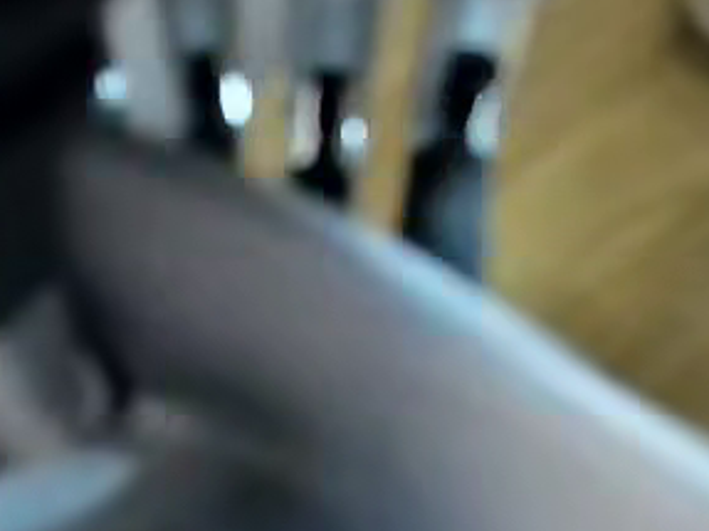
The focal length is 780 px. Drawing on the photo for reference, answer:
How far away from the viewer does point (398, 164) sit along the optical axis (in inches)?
6.06

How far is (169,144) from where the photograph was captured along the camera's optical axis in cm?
9.5

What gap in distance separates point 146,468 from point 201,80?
0.064 m

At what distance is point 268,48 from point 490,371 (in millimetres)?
88

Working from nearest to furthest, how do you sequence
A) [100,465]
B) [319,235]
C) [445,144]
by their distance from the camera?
[319,235]
[100,465]
[445,144]

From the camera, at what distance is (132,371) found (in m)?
0.110

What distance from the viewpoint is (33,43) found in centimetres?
6.5

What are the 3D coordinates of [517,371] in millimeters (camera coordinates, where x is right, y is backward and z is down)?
(18, -90, 12)

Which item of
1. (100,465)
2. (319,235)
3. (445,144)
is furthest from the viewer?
(445,144)

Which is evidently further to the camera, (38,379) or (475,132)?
(475,132)

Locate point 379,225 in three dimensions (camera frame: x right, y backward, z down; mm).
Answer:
(5, -159, -8)

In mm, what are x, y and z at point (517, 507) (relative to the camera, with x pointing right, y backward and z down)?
(20, -99, 30)

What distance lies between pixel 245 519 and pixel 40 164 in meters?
0.064

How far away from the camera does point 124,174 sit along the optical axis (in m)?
0.090

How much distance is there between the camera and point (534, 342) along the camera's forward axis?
0.091 m

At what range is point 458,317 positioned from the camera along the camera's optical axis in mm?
86

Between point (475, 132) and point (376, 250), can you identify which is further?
point (475, 132)

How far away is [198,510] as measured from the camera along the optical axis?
4.70 inches

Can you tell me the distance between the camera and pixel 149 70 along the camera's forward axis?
12.3 cm

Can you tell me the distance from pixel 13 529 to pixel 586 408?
0.090m

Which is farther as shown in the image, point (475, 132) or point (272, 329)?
point (475, 132)

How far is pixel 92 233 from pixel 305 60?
49 mm

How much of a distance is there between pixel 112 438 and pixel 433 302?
62 mm
